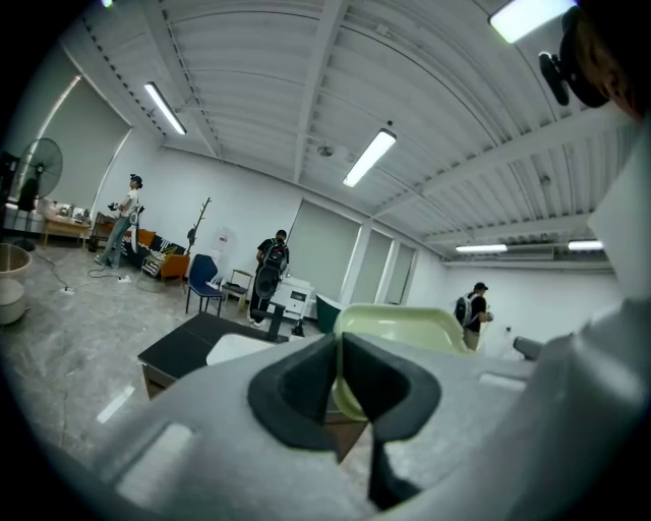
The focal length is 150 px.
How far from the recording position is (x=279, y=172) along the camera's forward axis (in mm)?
2836

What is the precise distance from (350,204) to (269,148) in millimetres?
1952

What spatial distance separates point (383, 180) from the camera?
237.0 cm

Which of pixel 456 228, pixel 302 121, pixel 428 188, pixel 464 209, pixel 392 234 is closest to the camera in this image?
pixel 302 121

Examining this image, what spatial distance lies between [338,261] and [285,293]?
1.447 metres

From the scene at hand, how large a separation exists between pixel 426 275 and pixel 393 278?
1159 mm

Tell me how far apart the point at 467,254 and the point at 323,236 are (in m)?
4.308

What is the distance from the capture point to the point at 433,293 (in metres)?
4.195

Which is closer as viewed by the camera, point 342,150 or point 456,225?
point 342,150

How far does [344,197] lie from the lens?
3208 millimetres

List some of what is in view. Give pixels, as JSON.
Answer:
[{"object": "dish", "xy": [399, 328]}]

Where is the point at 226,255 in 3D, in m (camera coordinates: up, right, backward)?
(0.025, -2.092, -2.716)

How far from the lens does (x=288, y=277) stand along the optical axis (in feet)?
9.953

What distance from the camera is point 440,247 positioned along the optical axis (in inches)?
156.54

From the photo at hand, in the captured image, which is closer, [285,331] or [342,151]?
[342,151]

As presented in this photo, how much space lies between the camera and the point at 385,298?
367.0 centimetres

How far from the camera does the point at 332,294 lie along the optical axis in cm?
346.0

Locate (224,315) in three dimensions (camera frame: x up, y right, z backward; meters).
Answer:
(-0.892, -1.623, -1.973)
